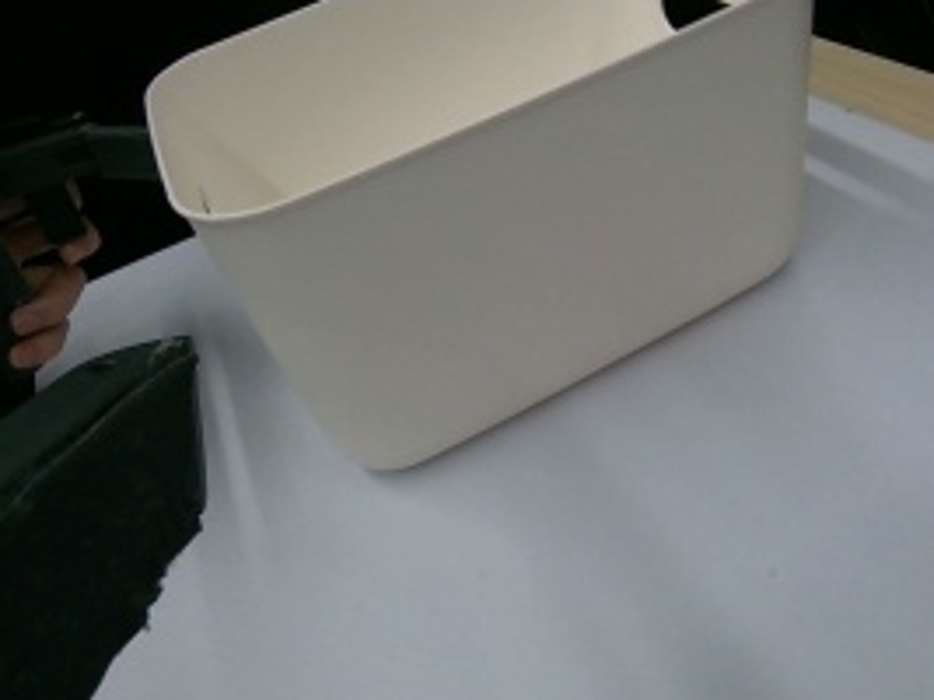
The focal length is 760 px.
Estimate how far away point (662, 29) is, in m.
0.413
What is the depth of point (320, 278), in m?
0.250
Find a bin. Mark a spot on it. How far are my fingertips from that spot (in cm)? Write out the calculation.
Where the fingertips would meet: at (555, 348), depth ≈ 11.2 cm
Bin: at (508, 162), depth ≈ 25.2 cm
Forward = object depth - fingertip depth = 25.2 - 11.2 = 14.0 cm
Right of the fingertips ≈ -0.4 cm
Down from the fingertips ≈ -5.3 cm
Total distance = sqrt(forward^2 + right^2 + down^2) = sqrt(14.0^2 + (-0.4)^2 + (-5.3)^2) = 15.0 cm
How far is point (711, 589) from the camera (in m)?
0.260
